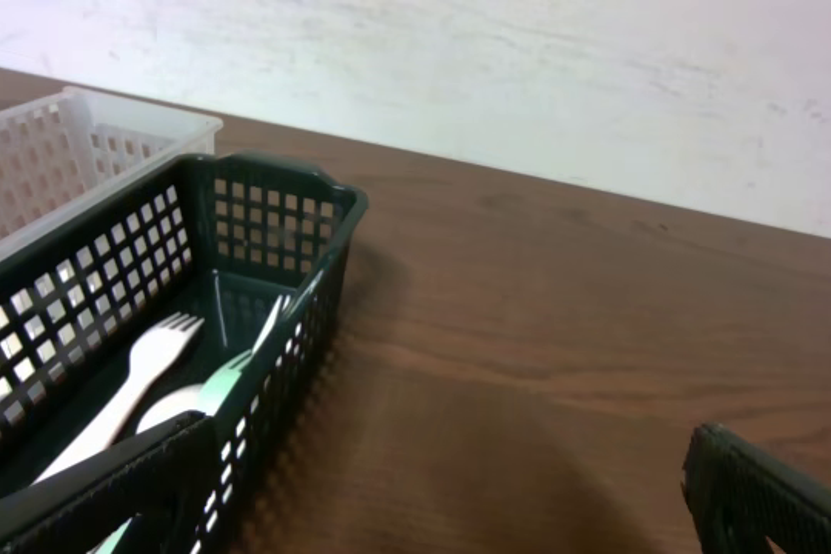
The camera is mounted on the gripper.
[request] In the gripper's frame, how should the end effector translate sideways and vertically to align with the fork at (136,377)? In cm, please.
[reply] Left by 16.8 centimeters / down by 9.0 centimeters.
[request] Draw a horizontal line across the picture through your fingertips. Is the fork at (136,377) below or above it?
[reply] Above.
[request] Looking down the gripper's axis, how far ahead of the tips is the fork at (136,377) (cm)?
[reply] 14.6 centimeters.
